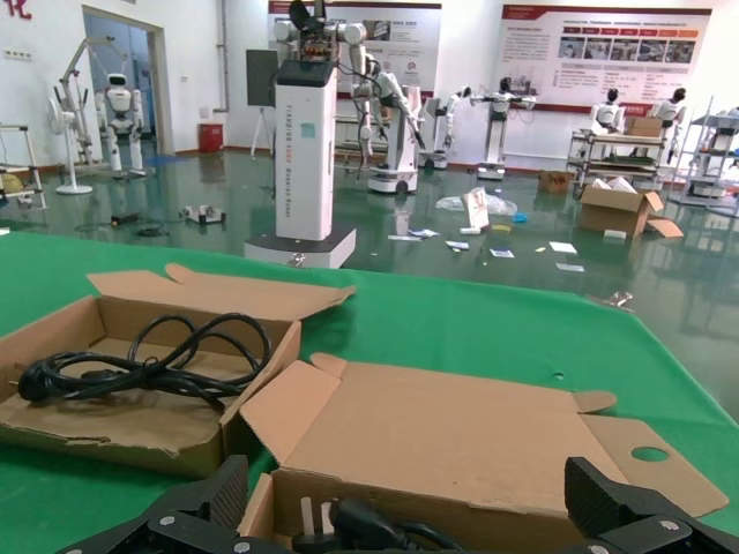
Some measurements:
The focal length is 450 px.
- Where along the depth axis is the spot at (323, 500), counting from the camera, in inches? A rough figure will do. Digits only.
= 11
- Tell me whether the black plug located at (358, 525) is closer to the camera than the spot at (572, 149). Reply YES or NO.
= YES
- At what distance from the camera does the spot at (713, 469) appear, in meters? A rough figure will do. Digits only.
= 0.39
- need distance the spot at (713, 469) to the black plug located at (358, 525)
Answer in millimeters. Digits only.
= 331
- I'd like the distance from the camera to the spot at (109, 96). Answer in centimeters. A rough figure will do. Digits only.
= 528
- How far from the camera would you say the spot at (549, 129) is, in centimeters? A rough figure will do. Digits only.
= 637
